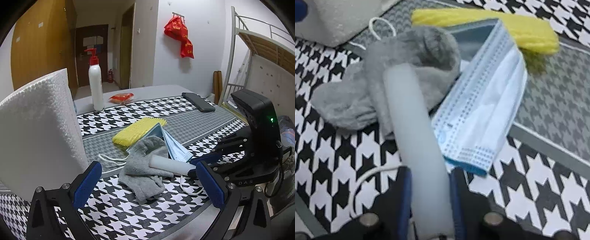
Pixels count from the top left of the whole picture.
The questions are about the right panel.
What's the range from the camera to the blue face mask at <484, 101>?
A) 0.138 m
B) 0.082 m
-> A
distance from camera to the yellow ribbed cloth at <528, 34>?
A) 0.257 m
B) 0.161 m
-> B
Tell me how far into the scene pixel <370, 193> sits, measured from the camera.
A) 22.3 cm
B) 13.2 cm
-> B
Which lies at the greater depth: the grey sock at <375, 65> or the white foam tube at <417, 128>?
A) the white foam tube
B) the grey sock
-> B
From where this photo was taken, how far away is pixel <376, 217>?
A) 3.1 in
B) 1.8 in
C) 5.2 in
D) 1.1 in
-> A
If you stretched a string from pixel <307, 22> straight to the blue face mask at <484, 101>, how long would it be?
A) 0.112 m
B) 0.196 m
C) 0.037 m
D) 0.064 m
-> B
